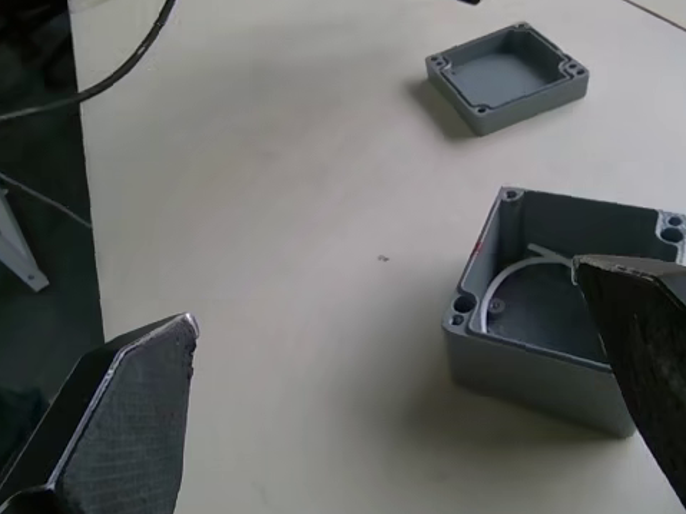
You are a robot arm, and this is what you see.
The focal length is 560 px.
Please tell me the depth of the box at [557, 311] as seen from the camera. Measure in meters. Maybe 0.24 m.
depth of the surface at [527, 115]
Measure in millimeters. It's 331 mm away.
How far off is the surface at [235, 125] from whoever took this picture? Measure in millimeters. Depth: 388 mm.
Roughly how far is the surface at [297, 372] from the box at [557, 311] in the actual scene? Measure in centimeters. It comes to 12 cm.
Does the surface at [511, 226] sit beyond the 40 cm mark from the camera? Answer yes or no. no
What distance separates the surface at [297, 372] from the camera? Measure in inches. 10 in from the camera.
